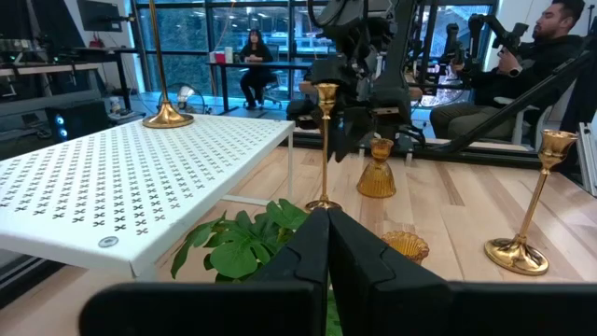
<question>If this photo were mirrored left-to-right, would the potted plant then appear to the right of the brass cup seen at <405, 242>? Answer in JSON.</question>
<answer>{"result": "yes"}</answer>
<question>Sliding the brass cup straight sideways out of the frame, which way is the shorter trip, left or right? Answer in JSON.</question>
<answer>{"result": "right"}</answer>
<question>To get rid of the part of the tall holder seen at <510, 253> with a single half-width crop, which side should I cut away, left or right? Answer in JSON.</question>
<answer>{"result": "right"}</answer>
